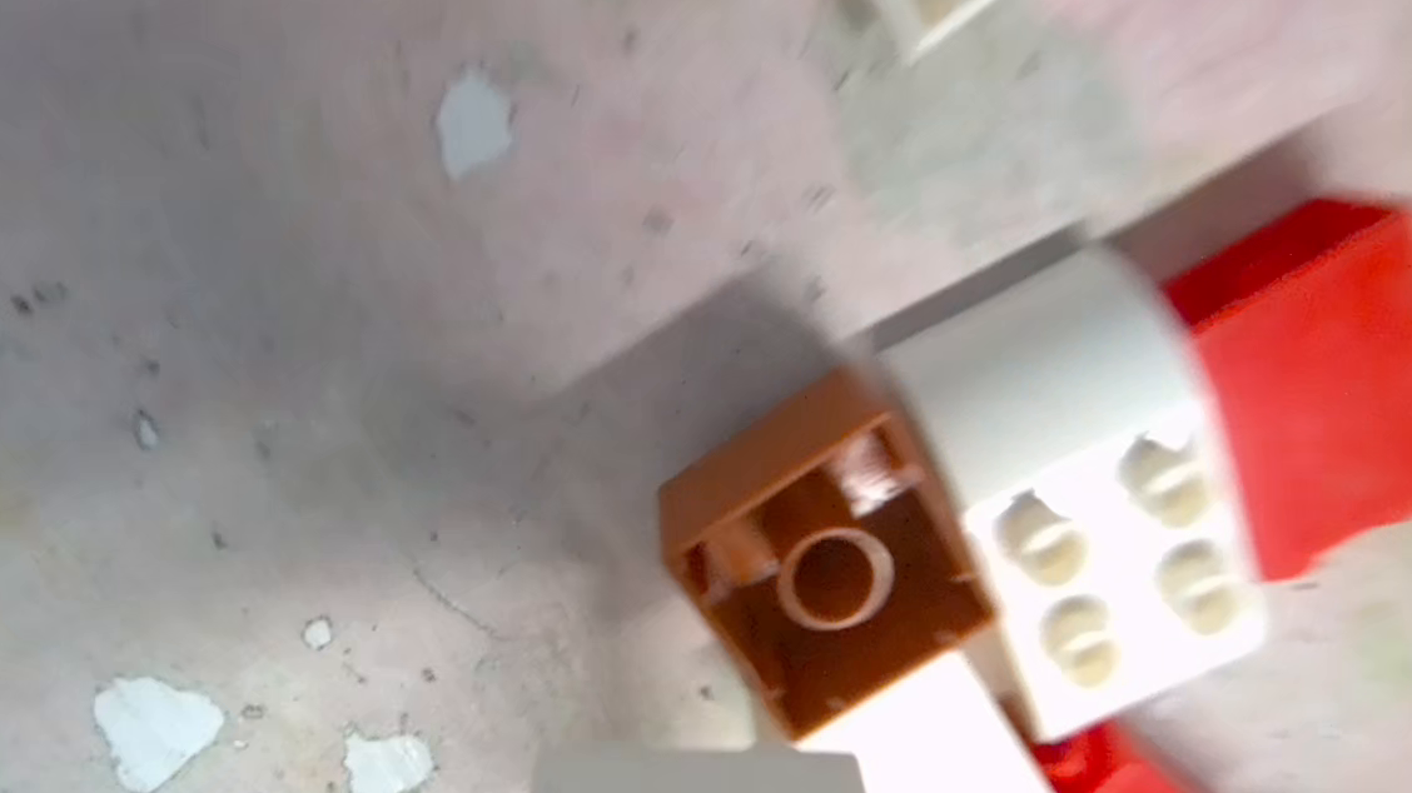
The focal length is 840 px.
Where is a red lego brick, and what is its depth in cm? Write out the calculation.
Pixel: (1317, 322)
Endpoints: (1282, 217), (1385, 525)
Size in the image = √((1385 − 1282)² + (525 − 217)²) = 325 px
Real size ≈ 4.1 cm
Distance from the camera = focal length × real size / size in the image = 840 × 4.1 / 325 = 10.6 cm
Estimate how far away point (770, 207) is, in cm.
11.0
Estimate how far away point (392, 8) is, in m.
0.100
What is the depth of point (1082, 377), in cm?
10.3
